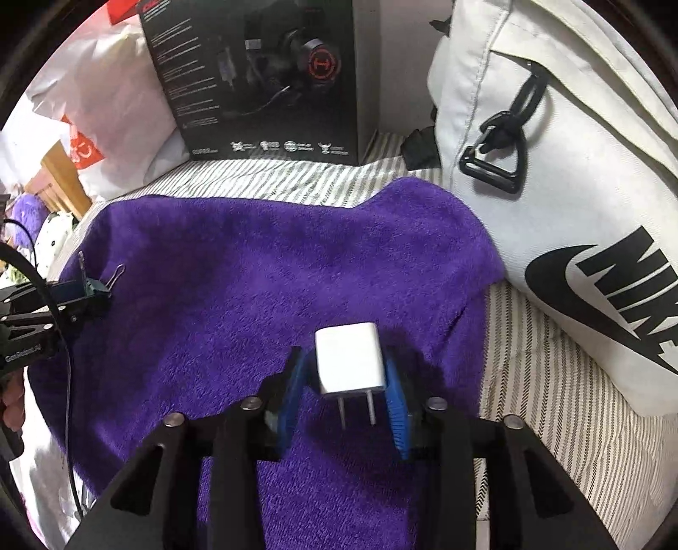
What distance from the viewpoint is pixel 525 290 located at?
129 mm

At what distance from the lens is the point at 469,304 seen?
106 millimetres

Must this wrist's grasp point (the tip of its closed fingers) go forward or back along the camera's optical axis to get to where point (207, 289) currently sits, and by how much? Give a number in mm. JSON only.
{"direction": "forward", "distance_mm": 26}

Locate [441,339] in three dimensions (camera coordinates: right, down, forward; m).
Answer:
(0.046, 0.025, 0.116)

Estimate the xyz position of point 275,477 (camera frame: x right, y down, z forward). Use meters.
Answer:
(-0.034, 0.093, 0.099)

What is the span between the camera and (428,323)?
0.409ft

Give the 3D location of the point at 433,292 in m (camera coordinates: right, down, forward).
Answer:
(0.044, 0.002, 0.125)

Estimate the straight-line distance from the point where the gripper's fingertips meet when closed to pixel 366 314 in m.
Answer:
0.026

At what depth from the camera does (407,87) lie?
206 mm

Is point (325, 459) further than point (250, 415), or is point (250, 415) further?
point (325, 459)

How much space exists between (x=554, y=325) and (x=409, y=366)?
4.32 inches

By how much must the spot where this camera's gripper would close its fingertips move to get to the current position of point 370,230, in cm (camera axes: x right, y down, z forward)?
(1.3, -6.6, 0.4)

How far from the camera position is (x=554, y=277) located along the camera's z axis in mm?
104

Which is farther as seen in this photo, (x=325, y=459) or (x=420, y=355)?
(x=420, y=355)

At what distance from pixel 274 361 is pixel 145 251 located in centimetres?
16.1

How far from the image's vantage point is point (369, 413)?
114mm

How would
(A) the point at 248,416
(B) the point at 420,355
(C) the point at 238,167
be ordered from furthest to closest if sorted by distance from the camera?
(C) the point at 238,167 > (B) the point at 420,355 > (A) the point at 248,416

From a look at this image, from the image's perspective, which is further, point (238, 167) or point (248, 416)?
point (238, 167)

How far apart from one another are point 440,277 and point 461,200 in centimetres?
4.7

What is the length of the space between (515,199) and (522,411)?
114mm

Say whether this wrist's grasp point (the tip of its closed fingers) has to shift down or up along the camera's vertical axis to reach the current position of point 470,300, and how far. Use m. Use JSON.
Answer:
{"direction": "up", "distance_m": 0.031}

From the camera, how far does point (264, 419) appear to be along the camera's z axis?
6.7cm

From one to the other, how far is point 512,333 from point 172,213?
0.250 metres

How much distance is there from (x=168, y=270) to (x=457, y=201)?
0.652ft

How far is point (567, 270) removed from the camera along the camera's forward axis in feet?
0.312

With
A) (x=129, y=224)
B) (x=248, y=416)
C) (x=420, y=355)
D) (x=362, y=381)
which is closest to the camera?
(x=248, y=416)

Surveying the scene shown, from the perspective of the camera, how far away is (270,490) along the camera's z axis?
9.5 cm
